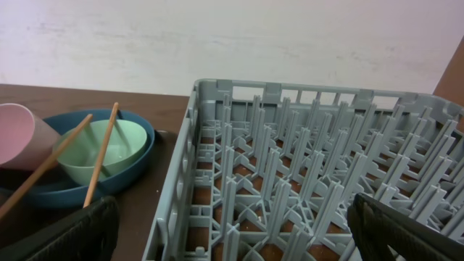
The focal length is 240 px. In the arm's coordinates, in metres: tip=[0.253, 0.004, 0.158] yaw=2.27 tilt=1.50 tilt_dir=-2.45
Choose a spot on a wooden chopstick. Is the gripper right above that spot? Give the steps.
Wooden chopstick: pixel (19, 192)
Spot straight below the gripper: below the picture
Offset right in the picture ≈ -0.207 m
Offset up in the picture ≈ 0.107 m
Picture right, in the arm's axes = (cos(yaw), sin(yaw)) = (cos(2.27), sin(2.27)) = (-0.644, 0.765)
Picture up, in the arm's axes = (-sin(yaw), cos(yaw)) = (-0.765, -0.644)
Move = offset right * picture right + offset up * picture up = -0.207 * (-0.644, 0.765) + 0.107 * (-0.765, -0.644) = (0.051, -0.227) m
Goal = tip + move = (0.253, 0.004) + (0.051, -0.227) = (0.304, -0.223) m
Distance to move = sqrt(0.051^2 + (-0.227)^2) = 0.233 m
Lined up (within 0.02 m)? 0.233 >= 0.02, so no
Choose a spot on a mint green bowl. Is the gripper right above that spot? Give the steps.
Mint green bowl: pixel (127, 138)
Spot straight below the gripper: below the picture
Offset right in the picture ≈ -0.159 m
Offset up in the picture ≈ 0.255 m
Picture right, in the arm's axes = (cos(yaw), sin(yaw)) = (cos(2.27), sin(2.27)) = (-0.644, 0.765)
Picture up, in the arm's axes = (-sin(yaw), cos(yaw)) = (-0.765, -0.644)
Move = offset right * picture right + offset up * picture up = -0.159 * (-0.644, 0.765) + 0.255 * (-0.765, -0.644) = (-0.093, -0.286) m
Goal = tip + move = (0.253, 0.004) + (-0.093, -0.286) = (0.160, -0.282) m
Distance to move = sqrt((-0.093)^2 + (-0.286)^2) = 0.301 m
Lined up (within 0.02 m)? 0.301 >= 0.02, so no
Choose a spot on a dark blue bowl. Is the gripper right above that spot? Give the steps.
Dark blue bowl: pixel (61, 194)
Spot straight below the gripper: below the picture
Offset right in the picture ≈ -0.176 m
Offset up in the picture ≈ 0.119 m
Picture right, in the arm's axes = (cos(yaw), sin(yaw)) = (cos(2.27), sin(2.27)) = (-0.644, 0.765)
Picture up, in the arm's axes = (-sin(yaw), cos(yaw)) = (-0.765, -0.644)
Move = offset right * picture right + offset up * picture up = -0.176 * (-0.644, 0.765) + 0.119 * (-0.765, -0.644) = (0.022, -0.211) m
Goal = tip + move = (0.253, 0.004) + (0.022, -0.211) = (0.275, -0.207) m
Distance to move = sqrt(0.022^2 + (-0.211)^2) = 0.212 m
Lined up (within 0.02 m)? 0.212 >= 0.02, so no
